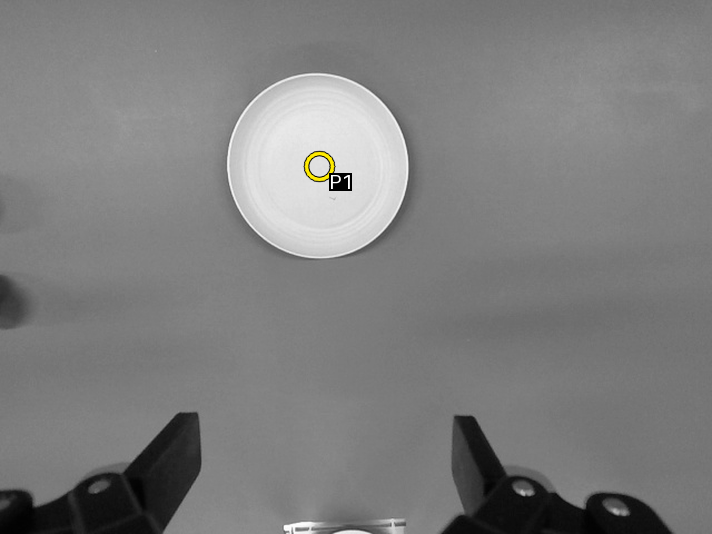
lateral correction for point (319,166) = left
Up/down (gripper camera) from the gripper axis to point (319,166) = up
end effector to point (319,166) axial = 413 millimeters
